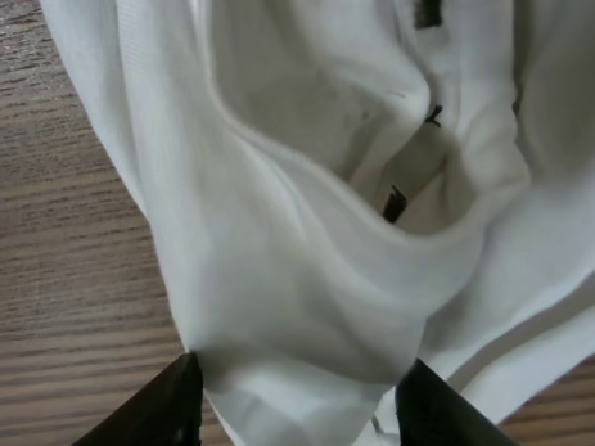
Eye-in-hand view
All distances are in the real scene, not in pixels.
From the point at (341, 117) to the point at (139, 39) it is 39 mm.
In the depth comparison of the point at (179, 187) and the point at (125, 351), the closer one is the point at (179, 187).
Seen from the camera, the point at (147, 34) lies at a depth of 72 mm.
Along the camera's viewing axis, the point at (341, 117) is 84 mm out.
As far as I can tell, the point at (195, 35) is 72 mm from the camera.
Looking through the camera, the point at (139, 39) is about 73 mm away.
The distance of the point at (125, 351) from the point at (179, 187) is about 68 mm.
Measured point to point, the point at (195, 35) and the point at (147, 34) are 9 mm apart.
